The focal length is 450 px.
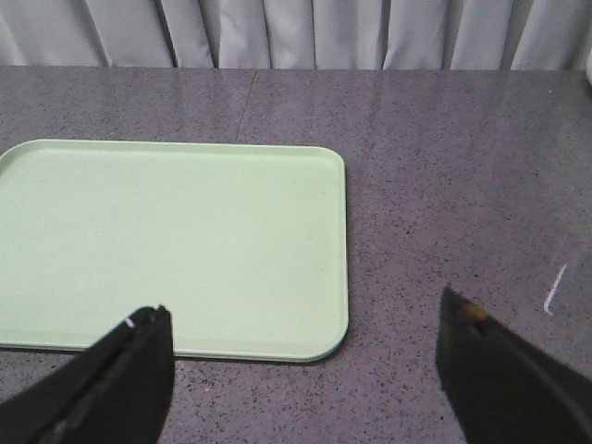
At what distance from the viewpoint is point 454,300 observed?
0.363 feet

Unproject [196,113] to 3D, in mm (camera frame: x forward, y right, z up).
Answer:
(604, -128, 130)

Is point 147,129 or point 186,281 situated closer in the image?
point 186,281

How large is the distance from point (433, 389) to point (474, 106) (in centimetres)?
41.3

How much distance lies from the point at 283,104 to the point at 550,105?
0.347 m

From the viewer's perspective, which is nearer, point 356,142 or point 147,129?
point 356,142

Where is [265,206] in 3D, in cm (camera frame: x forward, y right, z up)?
(44.9, -2.8, 0.5)

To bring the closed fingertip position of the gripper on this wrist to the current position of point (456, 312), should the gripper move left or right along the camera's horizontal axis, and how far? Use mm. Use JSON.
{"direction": "right", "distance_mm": 34}

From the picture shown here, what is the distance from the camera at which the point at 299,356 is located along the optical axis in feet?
1.047

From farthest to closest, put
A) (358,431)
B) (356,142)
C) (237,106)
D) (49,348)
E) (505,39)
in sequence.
1. (505,39)
2. (237,106)
3. (356,142)
4. (49,348)
5. (358,431)

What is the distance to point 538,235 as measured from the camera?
41.6cm

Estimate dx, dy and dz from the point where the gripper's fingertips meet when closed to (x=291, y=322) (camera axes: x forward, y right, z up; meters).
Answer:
(0.231, -0.004, -0.053)

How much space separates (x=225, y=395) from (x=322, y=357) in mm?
71

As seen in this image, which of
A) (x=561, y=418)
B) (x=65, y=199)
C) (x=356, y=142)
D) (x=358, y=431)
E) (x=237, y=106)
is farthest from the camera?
(x=237, y=106)

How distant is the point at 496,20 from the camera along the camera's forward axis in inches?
25.03

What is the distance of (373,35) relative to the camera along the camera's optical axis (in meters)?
0.660

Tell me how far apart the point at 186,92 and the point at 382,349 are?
47.0 centimetres

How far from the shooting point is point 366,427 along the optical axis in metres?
0.289

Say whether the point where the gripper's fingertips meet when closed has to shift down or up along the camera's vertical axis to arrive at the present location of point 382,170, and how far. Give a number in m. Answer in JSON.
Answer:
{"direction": "up", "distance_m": 0.076}

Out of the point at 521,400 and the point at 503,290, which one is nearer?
the point at 521,400

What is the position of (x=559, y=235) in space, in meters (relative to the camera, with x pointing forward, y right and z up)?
(0.415, 0.240, -0.022)

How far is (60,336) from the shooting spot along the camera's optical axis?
0.341 meters

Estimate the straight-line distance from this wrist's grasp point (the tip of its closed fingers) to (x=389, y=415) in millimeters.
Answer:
213

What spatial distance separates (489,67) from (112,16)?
1.851 ft

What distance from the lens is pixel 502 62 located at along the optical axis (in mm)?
681

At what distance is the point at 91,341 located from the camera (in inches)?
13.23

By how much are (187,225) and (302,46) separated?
38.8 centimetres
